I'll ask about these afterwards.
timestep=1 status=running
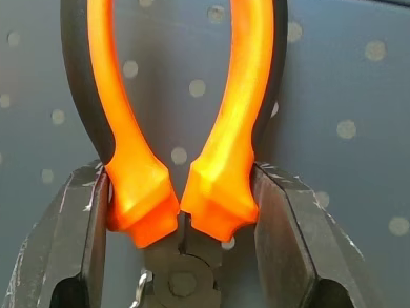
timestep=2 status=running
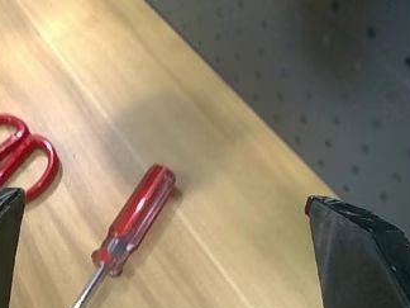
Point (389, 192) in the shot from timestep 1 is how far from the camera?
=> 13.8 centimeters
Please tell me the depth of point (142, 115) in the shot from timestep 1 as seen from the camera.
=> 15.2 centimeters
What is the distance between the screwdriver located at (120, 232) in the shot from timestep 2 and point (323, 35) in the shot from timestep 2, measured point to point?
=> 17.6 centimeters
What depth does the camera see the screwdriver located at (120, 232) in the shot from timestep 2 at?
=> 33.6 centimeters
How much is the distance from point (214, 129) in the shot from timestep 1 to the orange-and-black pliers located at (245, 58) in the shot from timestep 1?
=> 2.2 centimeters
